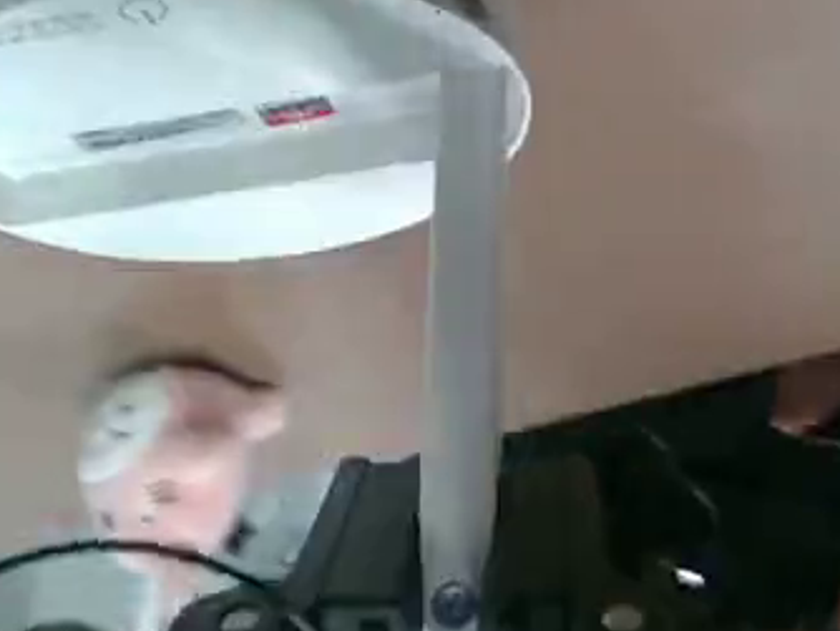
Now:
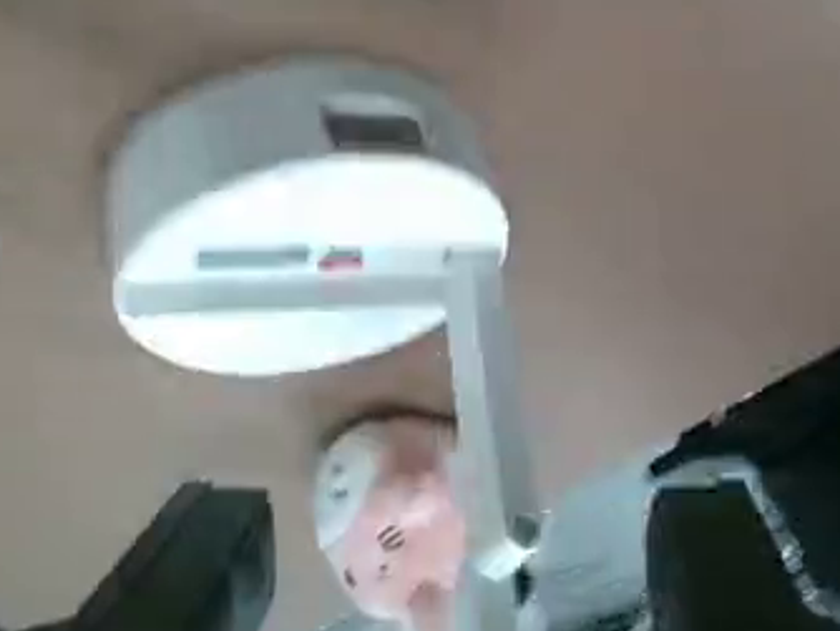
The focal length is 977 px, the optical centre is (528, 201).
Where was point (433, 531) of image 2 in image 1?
[207, 494]
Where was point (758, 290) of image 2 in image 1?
[582, 335]
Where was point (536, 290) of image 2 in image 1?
[383, 285]
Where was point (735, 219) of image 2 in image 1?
[588, 270]
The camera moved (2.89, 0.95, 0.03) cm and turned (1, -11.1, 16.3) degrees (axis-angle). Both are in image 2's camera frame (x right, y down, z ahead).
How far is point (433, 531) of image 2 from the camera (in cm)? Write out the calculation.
In image 1: (207, 494)
Lens distortion: small
With the camera's turn undone = (207, 494) rotated by (-1, 11.1, -16.3) degrees = (496, 552)
Parallax in x = 496 - 433 = 63 px
Pixels from centre = 496 - 528 = -32 px
Depth = (focal length · move right - pixels from centre · move ahead) / parallax = (977 · 2.89 - (-32) · 0.03) / 63 = (2823.53 - (-0.96)) / 63 = 2824.49 / 63 = 44.8 cm
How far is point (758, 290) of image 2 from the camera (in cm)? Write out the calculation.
In image 1: (582, 335)
Lens distortion: small
With the camera's turn undone = (582, 335) rotated by (-1, 11.1, -16.3) degrees = (814, 308)
Parallax in x = 814 - 758 = 56 px
Pixels from centre = 814 - 528 = 286 px
Depth = (focal length · move right - pixels from centre · move ahead) / parallax = (977 · 2.89 - 286 · 0.03) / 56 = (2823.53 - 8.58) / 56 = 2814.95 / 56 = 50.3 cm
